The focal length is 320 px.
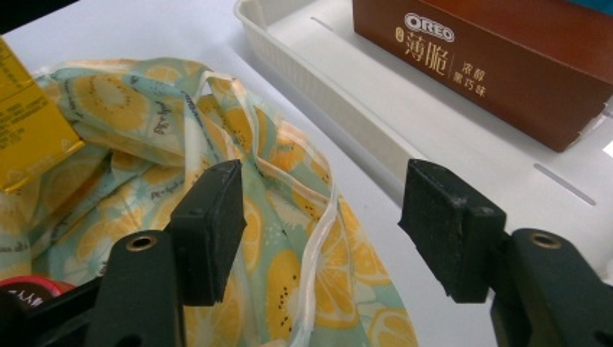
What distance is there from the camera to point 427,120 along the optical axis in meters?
0.218

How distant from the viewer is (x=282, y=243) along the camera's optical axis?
138 millimetres

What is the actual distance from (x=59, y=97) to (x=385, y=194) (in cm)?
20.0

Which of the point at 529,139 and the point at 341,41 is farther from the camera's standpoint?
the point at 341,41

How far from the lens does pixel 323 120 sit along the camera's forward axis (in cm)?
23.4

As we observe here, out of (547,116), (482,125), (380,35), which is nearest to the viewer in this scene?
(547,116)

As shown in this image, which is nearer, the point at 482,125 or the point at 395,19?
the point at 482,125

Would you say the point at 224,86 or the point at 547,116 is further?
the point at 224,86

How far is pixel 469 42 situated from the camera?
191 millimetres

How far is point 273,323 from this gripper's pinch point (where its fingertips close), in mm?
58

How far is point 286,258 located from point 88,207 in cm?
17.0

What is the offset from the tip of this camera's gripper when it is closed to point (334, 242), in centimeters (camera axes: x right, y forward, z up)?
(0.3, 1.4, -2.1)

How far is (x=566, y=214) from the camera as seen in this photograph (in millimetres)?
168

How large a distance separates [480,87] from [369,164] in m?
0.087

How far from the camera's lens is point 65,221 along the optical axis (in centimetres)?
21.6

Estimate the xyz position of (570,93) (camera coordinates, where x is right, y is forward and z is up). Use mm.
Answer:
(136, 160, 41)

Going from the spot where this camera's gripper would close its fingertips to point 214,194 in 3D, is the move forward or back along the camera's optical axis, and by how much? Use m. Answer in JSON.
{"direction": "back", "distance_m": 0.033}

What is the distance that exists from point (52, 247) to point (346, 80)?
0.798 feet

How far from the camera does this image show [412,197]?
3.74 inches

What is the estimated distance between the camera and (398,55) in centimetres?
25.2

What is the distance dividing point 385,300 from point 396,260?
0.152ft

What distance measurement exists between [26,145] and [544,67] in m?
0.266

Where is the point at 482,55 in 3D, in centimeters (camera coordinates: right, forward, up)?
(10.7, 18.9, 7.1)

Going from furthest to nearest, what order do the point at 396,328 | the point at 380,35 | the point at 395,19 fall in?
the point at 380,35 → the point at 395,19 → the point at 396,328

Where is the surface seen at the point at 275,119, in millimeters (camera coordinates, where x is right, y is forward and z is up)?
(-18, 185, 32)

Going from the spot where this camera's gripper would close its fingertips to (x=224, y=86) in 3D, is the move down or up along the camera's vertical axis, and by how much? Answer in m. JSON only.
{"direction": "up", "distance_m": 0.066}

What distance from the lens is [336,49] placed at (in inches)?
10.85
